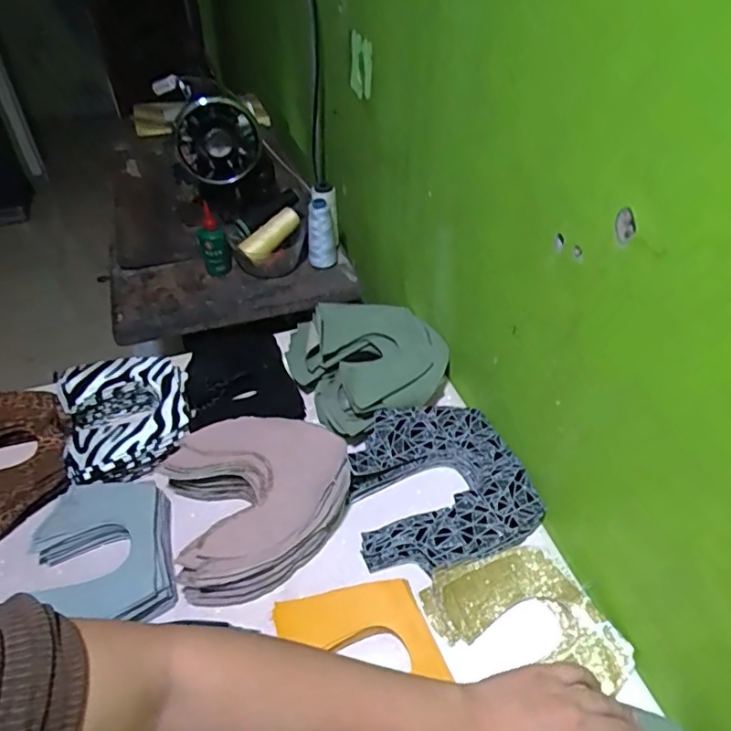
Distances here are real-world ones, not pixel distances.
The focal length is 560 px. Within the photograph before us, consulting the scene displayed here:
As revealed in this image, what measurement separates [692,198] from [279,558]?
0.438 m

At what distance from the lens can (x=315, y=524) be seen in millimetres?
550

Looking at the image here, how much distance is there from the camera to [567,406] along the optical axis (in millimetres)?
518

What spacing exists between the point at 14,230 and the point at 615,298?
2.481 metres

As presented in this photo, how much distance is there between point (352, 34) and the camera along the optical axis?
2.537 feet

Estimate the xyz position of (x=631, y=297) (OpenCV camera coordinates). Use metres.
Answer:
(0.191, -0.049, 0.403)

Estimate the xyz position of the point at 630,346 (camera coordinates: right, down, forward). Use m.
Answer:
(0.195, -0.014, 0.412)

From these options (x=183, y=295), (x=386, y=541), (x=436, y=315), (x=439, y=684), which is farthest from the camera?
(x=183, y=295)

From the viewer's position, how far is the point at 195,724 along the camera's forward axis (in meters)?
0.311

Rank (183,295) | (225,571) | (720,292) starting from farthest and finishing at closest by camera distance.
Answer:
(183,295)
(225,571)
(720,292)

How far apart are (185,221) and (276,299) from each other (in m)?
0.245

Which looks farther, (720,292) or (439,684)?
(439,684)

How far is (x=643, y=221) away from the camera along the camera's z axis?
374mm

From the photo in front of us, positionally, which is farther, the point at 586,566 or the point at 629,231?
the point at 586,566

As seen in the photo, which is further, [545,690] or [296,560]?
[296,560]

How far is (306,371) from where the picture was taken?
0.711 m

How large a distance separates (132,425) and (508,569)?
42.9 cm

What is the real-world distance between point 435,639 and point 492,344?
1.001 ft

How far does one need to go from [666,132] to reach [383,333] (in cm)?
42.4

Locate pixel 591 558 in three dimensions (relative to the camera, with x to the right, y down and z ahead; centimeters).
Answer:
(21.6, 18.5, 53.7)

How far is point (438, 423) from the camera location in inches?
25.82

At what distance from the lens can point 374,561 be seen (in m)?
0.561

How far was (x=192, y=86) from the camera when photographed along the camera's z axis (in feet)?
3.419
